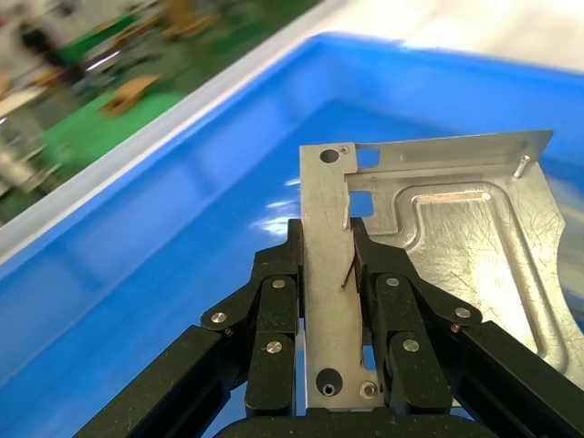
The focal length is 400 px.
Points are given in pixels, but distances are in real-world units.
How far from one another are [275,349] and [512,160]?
5.86 inches

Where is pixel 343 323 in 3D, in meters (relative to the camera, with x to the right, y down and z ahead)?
(0.018, 0.037, 0.140)

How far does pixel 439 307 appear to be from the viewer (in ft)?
0.357

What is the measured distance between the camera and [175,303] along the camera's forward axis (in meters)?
0.281

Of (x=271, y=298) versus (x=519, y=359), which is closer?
(x=519, y=359)

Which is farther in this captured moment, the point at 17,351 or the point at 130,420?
the point at 17,351

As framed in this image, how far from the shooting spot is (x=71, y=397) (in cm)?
24.8

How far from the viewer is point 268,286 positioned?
0.120 m

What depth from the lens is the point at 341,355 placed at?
134mm

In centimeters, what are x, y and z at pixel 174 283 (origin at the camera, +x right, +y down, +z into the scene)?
(-8.6, 4.8, 29.4)

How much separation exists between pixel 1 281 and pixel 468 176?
27.6cm

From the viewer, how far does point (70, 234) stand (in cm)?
26.8

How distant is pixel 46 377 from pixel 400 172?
0.259m

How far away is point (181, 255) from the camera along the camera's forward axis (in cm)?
31.1

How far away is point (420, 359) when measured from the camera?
90 mm

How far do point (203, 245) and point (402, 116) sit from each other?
0.211 metres

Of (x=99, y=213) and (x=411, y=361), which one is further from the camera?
(x=99, y=213)

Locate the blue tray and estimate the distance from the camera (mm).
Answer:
(140, 265), 312 mm
